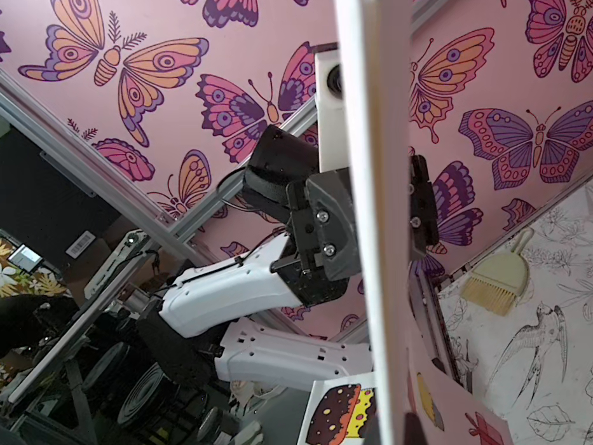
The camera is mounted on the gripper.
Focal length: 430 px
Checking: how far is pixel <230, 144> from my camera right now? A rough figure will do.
about 30 in
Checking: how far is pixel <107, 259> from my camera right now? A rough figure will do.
about 38 in
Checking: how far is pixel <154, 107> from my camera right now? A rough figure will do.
about 30 in
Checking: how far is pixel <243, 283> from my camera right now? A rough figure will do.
about 18 in
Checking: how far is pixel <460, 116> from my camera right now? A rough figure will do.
about 27 in
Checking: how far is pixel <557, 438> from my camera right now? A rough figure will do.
about 18 in
